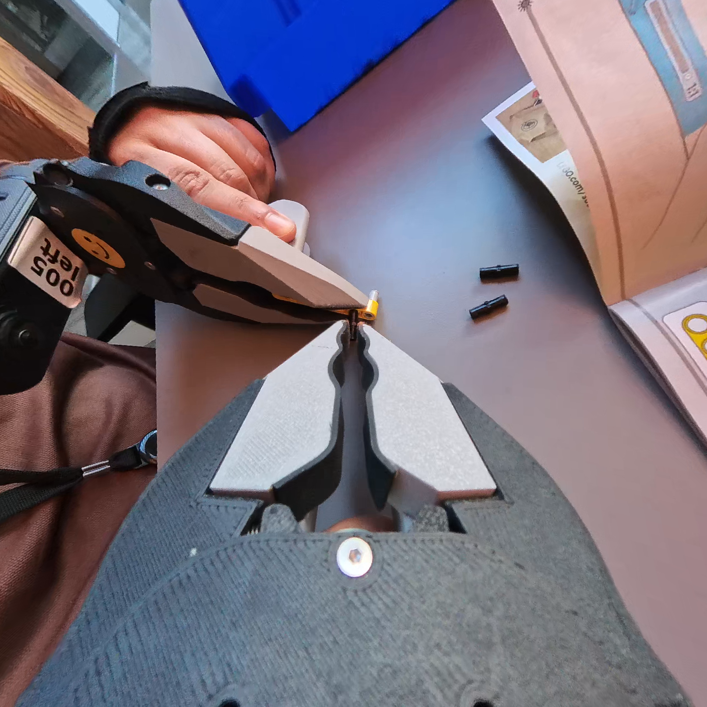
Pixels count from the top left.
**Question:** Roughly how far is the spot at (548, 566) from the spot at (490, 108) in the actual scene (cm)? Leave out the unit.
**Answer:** 21

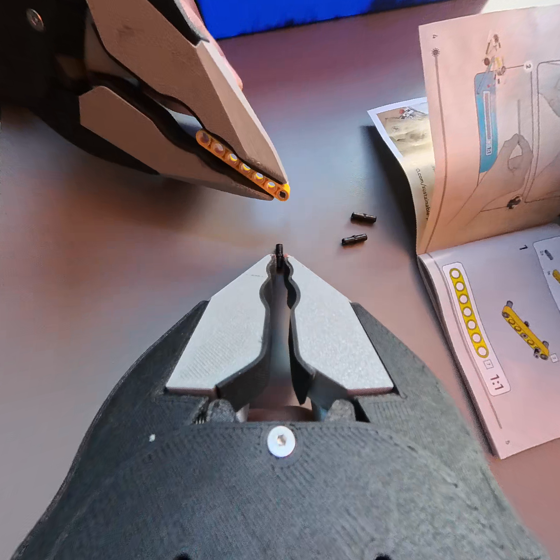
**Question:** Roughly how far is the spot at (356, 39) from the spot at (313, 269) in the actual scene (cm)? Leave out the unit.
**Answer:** 21

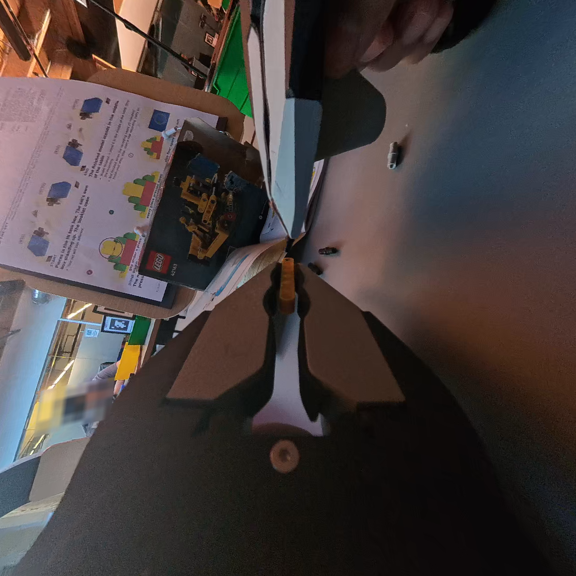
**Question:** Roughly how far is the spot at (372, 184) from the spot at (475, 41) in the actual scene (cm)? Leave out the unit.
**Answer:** 8

